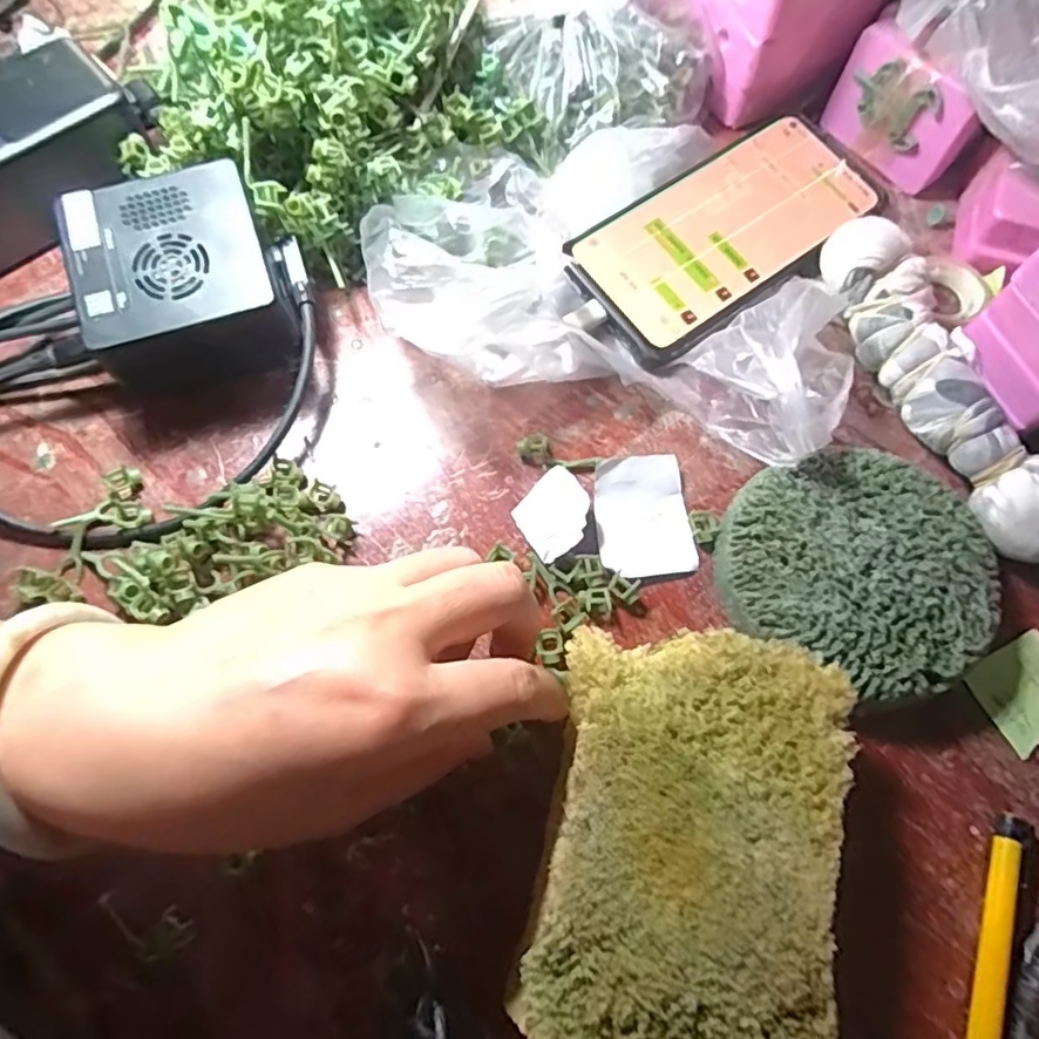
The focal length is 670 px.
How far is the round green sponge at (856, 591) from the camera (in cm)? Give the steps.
Edges: (713, 576), (999, 576)
Real size across the view ≈ 11.4 cm
Size in the image = 999 − 713 = 286 px
Depth = focal length × real size / size in the image = 670 × 11.4 / 286 = 26.7 cm
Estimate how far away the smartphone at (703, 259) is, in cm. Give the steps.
Edges: (603, 317), (838, 151)
Real size across the view ≈ 14.2 cm
Size in the image = √((838 − 603)² + (317 − 151)²) = 288 px
Depth = focal length × real size / size in the image = 670 × 14.2 / 288 = 33.0 cm
